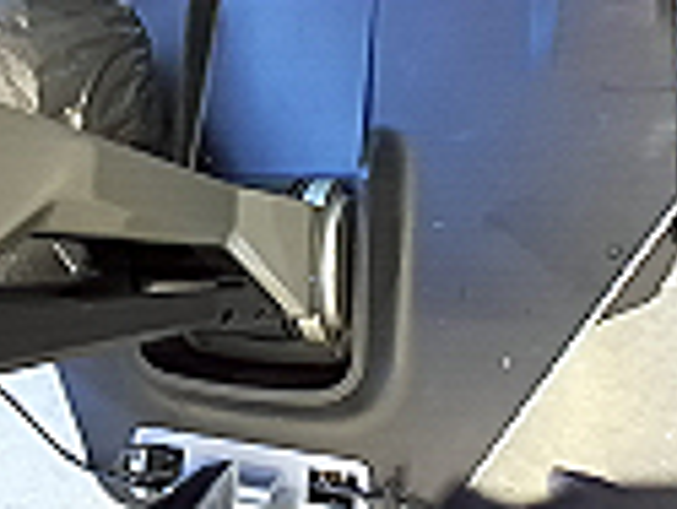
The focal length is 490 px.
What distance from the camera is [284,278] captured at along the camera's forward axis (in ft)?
0.943

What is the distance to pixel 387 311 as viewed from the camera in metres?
0.366

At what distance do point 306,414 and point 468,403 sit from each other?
12.4 cm

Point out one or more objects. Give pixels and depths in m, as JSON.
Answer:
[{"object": "bag", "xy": [46, 73], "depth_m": 0.293}]

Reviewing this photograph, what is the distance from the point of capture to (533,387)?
34.5cm

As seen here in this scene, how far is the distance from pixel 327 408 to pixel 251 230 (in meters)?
0.178

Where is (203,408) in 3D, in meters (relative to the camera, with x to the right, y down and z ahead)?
(-0.122, 0.139, 0.435)

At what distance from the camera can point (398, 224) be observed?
0.367 m

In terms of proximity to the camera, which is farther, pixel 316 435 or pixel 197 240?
pixel 316 435

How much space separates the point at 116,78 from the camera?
0.343 metres

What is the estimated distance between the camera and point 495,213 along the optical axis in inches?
13.90

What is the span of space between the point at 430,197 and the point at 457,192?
0.065 ft

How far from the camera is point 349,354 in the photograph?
1.158 feet

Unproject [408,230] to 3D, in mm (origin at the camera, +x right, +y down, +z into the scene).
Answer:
(52, -18, 365)

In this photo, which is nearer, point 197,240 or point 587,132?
point 197,240

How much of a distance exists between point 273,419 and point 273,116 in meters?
0.265

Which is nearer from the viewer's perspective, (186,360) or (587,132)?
(587,132)

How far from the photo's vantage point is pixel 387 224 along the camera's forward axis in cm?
36.9
